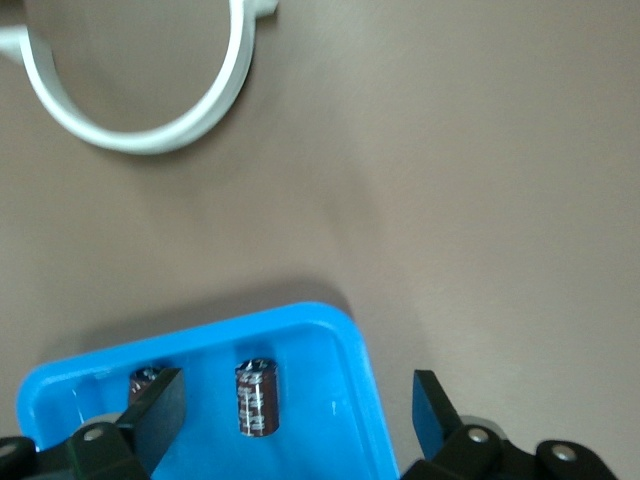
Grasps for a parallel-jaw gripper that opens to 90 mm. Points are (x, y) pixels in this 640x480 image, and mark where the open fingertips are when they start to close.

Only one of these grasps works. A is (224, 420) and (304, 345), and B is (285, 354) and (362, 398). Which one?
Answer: A

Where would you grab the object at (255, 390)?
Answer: [[233, 386], [298, 382]]

